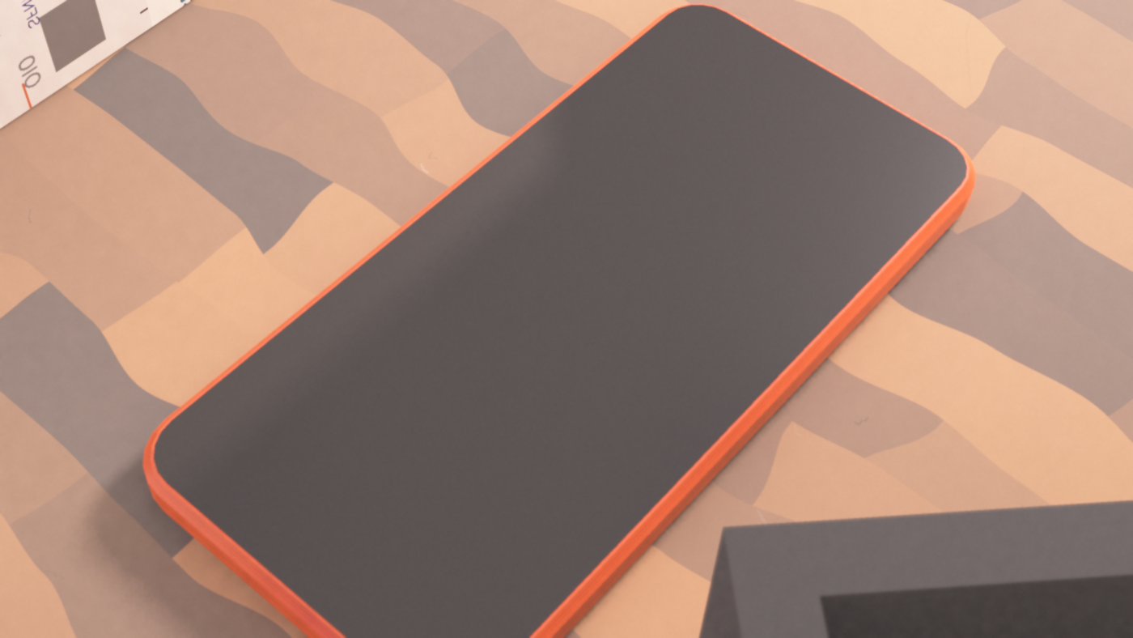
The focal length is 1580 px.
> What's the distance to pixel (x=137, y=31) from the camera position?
0.325 m
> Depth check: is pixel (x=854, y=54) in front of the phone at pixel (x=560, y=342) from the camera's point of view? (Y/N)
N
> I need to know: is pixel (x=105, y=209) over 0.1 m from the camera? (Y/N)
Y
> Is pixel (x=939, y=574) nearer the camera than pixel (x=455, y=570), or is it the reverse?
pixel (x=939, y=574)
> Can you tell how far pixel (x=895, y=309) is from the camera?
0.290 m
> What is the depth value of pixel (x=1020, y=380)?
0.281 m
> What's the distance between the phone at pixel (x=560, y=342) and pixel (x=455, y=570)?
0.047 m
